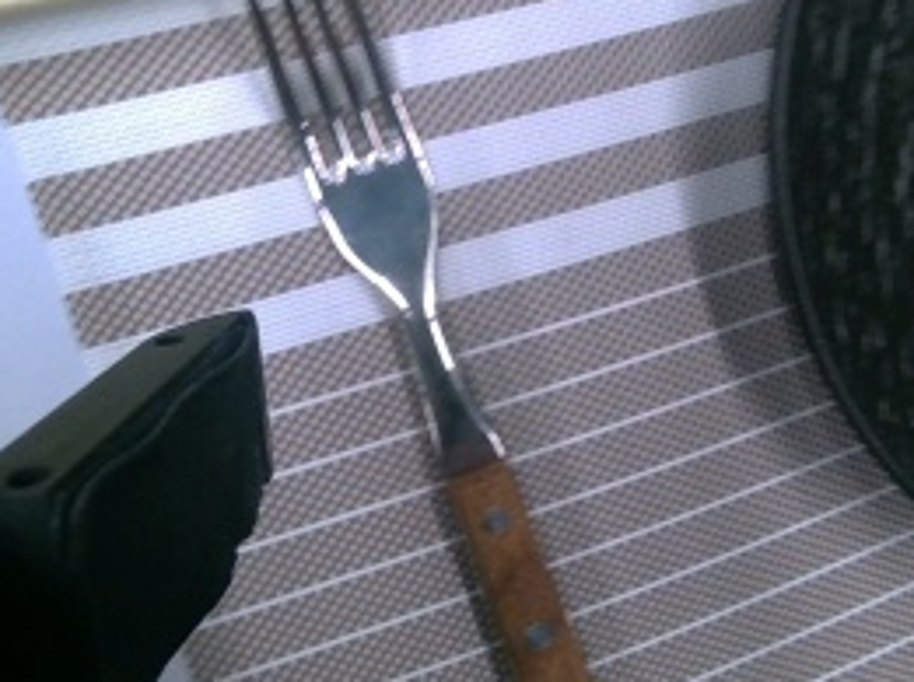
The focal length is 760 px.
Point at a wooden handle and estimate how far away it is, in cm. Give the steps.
Location: (541, 638)
Endpoints: (488, 603), (551, 581)
Size in pixels = sqrt((551 - 488)^2 + (603 - 581)^2) = 67 px
Real size: about 1.4 cm
Depth = focal length * real size / size in pixels = 760 * 1.4 / 67 = 15.9 cm
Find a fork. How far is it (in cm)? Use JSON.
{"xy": [365, 173], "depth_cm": 15.7}
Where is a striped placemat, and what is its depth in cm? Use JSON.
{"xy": [768, 582], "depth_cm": 18.1}
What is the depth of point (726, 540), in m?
0.178
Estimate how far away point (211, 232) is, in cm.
15.2
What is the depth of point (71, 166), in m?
0.147
